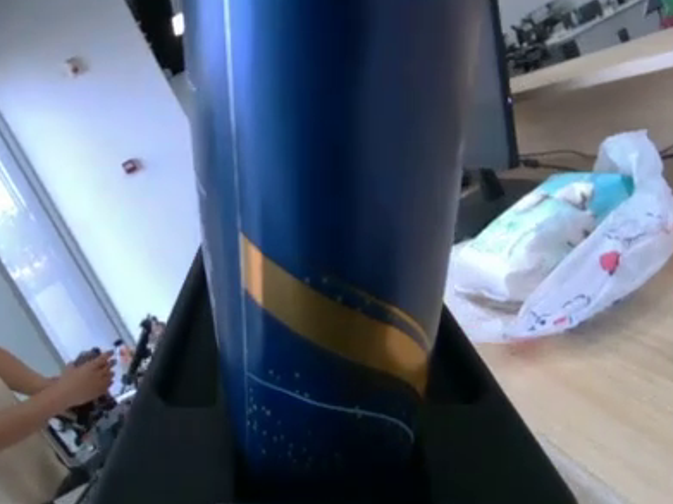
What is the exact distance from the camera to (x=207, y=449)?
0.226ft

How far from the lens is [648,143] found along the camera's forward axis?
2.310 feet

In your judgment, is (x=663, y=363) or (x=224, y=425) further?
(x=663, y=363)

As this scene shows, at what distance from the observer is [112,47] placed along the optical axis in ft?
10.50

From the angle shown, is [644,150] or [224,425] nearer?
[224,425]

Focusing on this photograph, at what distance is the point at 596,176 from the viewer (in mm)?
740

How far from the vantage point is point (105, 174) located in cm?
336.9

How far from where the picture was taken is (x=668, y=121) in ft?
3.08

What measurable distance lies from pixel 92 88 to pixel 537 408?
3372mm

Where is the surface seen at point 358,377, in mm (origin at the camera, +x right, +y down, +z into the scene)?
(2, 14, 65)

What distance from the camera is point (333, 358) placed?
63 mm

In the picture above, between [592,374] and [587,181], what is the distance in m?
0.30

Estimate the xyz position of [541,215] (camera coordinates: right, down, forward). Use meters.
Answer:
(0.240, -0.043, 0.711)

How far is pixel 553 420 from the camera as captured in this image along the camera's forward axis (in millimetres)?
497

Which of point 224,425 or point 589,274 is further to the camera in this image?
point 589,274

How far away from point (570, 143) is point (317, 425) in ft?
4.07

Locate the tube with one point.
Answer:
[324, 208]

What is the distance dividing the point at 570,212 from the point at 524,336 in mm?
197
